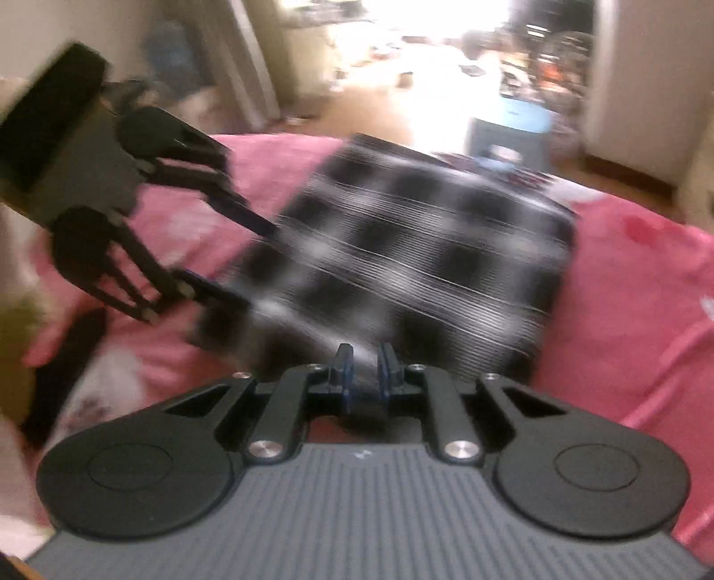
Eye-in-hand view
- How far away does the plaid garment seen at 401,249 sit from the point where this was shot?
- 23.9 centimeters.
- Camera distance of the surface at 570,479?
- Approximately 4.3 centimeters.
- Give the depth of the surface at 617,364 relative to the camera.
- Maybe 18.3 centimeters.
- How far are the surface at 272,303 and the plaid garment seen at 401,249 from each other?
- My estimate is 10.0 centimeters.
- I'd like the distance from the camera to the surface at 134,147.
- Around 16.8 centimeters.
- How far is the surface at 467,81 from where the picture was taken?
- 170.0 centimeters or so.
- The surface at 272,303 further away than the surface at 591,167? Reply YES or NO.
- NO
